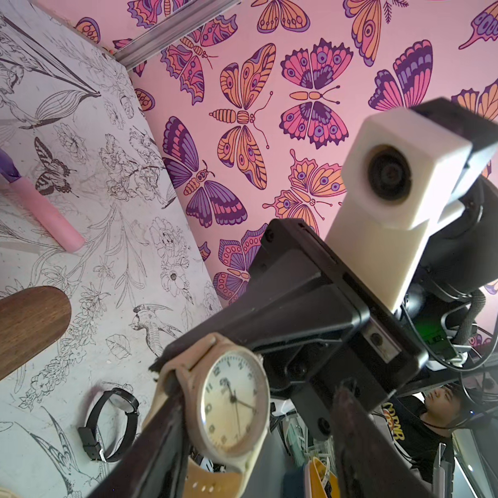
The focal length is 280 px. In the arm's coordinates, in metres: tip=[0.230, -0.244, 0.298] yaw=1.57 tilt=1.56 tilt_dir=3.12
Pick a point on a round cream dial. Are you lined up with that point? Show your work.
Round cream dial: at (231, 401)
Going straight down, the gripper lands at: (264, 402)
Gap right in the image ~ -0.009 m
Gap up in the image ~ -0.003 m
Image right, in the arm's axes = (cos(yaw), sin(yaw)) = (cos(1.57), sin(1.57)) = (0.001, 1.000)
Image up, in the arm's axes = (-sin(yaw), cos(yaw)) = (-1.000, 0.001)
Move = gap right * image right + gap up * image up = -0.009 * (0.001, 1.000) + (-0.003) * (-1.000, 0.001) = (0.003, -0.009) m
New position = tip + move = (0.230, -0.244) + (0.003, -0.009) = (0.233, -0.253) m
Distance to move = sqrt(0.003**2 + (-0.009)**2) = 0.009 m
Lined up (within 0.02 m)? 0.009 < 0.02, so yes
